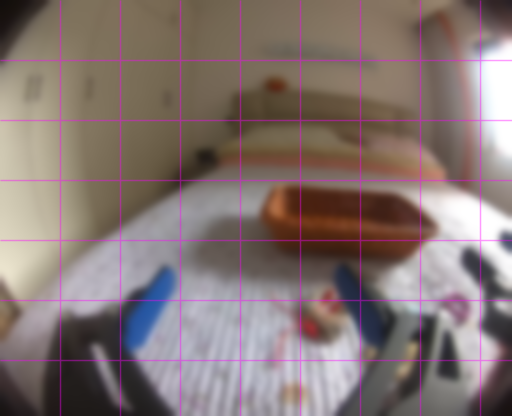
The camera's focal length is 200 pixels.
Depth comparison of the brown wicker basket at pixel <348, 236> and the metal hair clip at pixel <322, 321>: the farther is the brown wicker basket.
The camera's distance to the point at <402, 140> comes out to 113.7 cm.
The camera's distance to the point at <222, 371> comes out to 12.0 cm.
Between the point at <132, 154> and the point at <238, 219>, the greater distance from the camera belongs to the point at <132, 154>.
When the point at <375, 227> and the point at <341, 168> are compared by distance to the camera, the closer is the point at <375, 227>.
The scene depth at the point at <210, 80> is 169.6 cm.
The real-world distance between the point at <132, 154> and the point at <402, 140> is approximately 198.5 cm.
